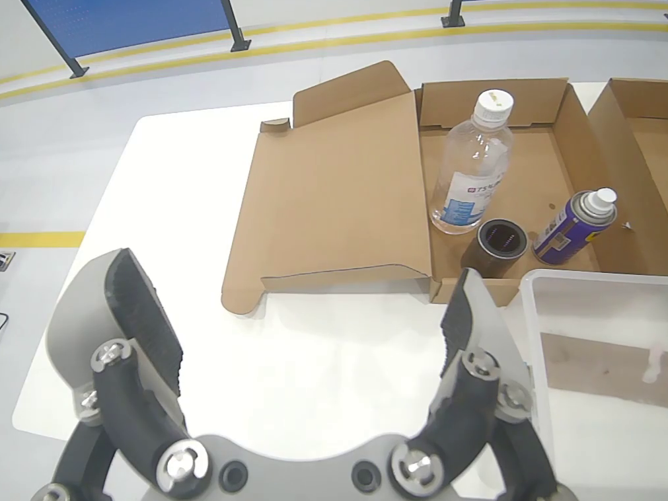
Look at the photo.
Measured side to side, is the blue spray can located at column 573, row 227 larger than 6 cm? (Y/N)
N

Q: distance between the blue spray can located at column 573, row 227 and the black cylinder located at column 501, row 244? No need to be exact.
7 cm

